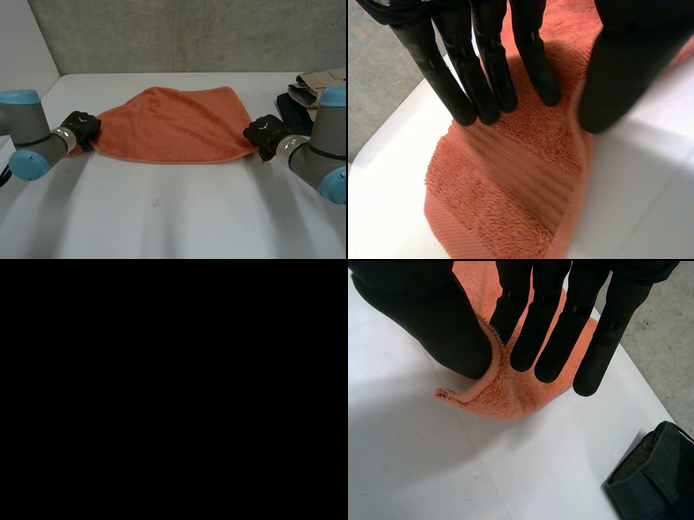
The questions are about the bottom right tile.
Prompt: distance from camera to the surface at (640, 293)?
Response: Maybe 99 mm.

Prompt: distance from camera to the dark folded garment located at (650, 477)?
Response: Maybe 198 mm.

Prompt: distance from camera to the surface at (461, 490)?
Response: Maybe 139 mm.

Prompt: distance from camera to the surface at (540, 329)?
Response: Maybe 131 mm.

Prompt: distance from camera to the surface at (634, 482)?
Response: Maybe 201 mm.

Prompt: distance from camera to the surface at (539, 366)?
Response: Maybe 133 mm.

